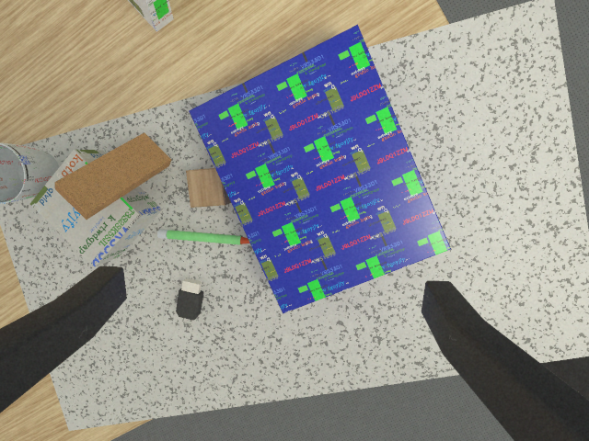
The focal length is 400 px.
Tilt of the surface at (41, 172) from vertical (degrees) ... 6 deg
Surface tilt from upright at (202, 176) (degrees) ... 90 deg
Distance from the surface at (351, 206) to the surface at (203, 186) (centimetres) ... 17 centimetres
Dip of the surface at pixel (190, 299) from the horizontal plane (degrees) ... 0 deg
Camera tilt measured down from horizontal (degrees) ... 78 deg
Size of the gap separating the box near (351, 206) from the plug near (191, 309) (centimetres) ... 10 centimetres
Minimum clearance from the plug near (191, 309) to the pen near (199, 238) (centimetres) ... 5 centimetres
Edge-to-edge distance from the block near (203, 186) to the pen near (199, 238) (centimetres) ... 3 centimetres
